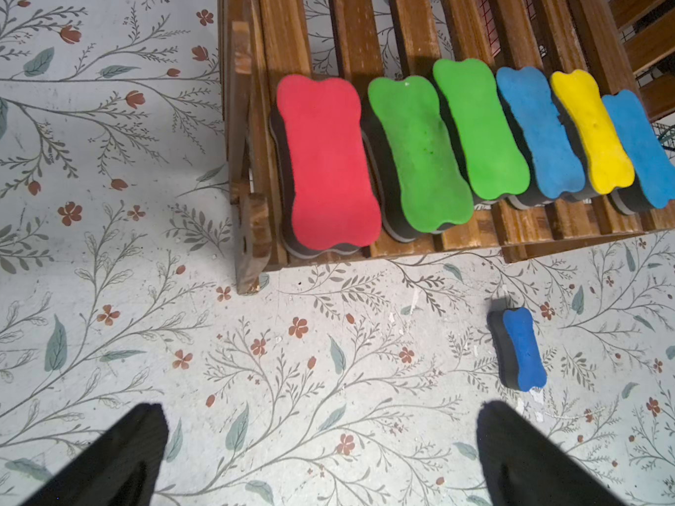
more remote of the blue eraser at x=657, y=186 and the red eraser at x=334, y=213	blue eraser
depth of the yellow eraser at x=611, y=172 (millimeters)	180
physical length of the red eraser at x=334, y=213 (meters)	0.067
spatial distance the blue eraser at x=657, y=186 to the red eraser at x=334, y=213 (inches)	7.9
